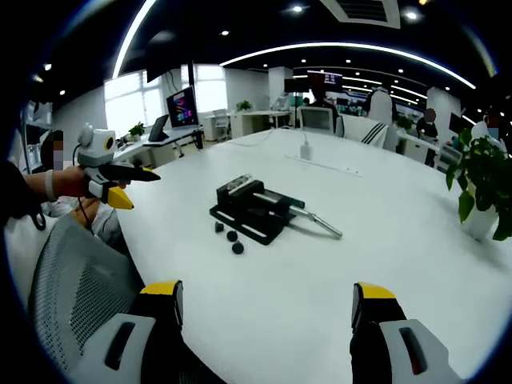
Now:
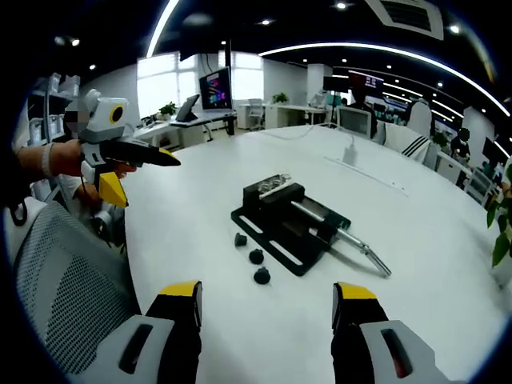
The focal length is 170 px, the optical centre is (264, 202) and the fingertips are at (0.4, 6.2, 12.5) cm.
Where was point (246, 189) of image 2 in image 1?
[219, 189]
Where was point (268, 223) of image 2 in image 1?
[238, 212]
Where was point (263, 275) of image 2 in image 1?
[238, 248]
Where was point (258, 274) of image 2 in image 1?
[234, 248]
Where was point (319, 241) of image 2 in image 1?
[277, 218]
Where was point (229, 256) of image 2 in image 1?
[210, 240]
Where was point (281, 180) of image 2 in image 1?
[244, 179]
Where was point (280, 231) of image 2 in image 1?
[248, 216]
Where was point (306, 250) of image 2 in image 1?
[268, 226]
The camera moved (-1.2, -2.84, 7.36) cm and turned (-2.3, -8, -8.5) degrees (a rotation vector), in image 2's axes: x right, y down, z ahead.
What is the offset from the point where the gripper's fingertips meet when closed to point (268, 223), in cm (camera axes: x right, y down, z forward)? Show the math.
Match in image 1: (238, 212)
Lens distortion: small
Corrected for the turn = (238, 212) rotated by (2.3, 8, 8.5) degrees = (261, 203)
Shift in y = 203 - 223 = -20 px
Pixels from centre = 203 - 202 = 1 px
Depth = (focal length * move down - pixels from centre * move ahead) / shift = (170 * (-2.84) - 1 * 7.36) / (-20) = (-482.8 - 7.36) / (-20) = -490.16 / (-20) = 24.5 cm
Right of the camera = (x - centre x) * depth / focal length = (268 - 264) * 24.5 / 170 = 0.6 cm
Down from the camera = (y - centre y) * depth / focal length = (223 - 202) * 24.5 / 170 = 3.0 cm
Offset = (right, down, depth) - fingertips = (0.6, 3.0, 24.5) - (0.4, 6.2, 12.5) = (0.2, -3.2, 12.0) cm
Is that point where the fingertips would close? no
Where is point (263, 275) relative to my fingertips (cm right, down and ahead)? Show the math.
Match in image 1: (238, 248)
Lens distortion: too large to triangulate
Depth by eye: about 17.3 cm
Right of the camera: about 0.0 cm
Down from the camera: about 7.9 cm
Offset = (right, down, depth) - fingertips = (0.0, 7.9, 17.3) - (0.4, 6.2, 12.5) = (-0.4, 1.7, 4.8) cm
Is that point where the fingertips would close? no
